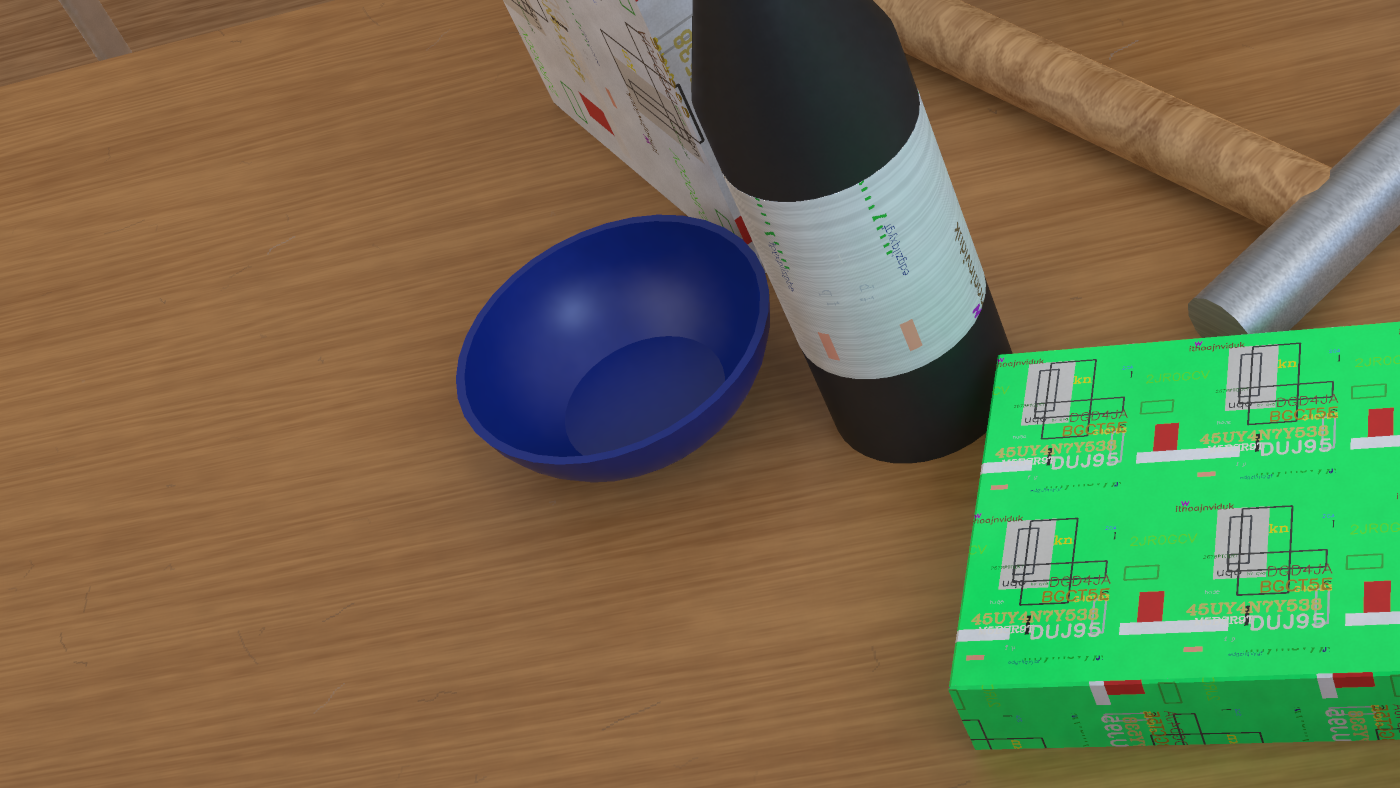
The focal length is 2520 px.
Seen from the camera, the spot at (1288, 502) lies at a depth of 67.8 cm.
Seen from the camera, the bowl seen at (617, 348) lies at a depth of 84.6 cm.
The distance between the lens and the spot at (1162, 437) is 70.8 cm.
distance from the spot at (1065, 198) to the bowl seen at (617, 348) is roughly 15.7 cm
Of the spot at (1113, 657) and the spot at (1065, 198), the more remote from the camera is the spot at (1065, 198).
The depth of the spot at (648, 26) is 77.4 cm.
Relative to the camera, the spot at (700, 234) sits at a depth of 82.6 cm.
